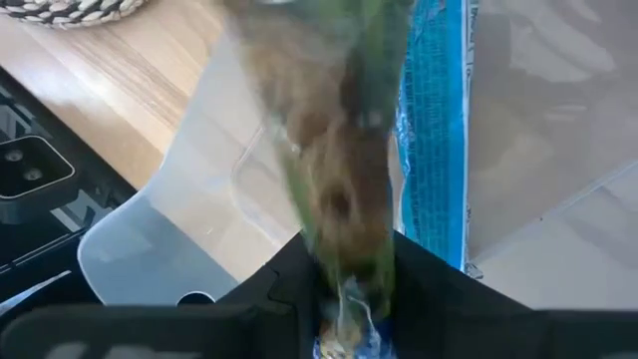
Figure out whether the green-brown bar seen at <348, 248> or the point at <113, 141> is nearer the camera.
That would be the green-brown bar seen at <348, 248>.

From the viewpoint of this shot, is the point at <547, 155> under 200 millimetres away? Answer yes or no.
Yes

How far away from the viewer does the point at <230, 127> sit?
Maybe 17.4 centimetres.

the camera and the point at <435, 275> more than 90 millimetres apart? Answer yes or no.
No

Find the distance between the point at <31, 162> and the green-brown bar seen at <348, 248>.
They're about 23.7 centimetres apart.

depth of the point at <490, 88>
It's about 11.9 centimetres away.

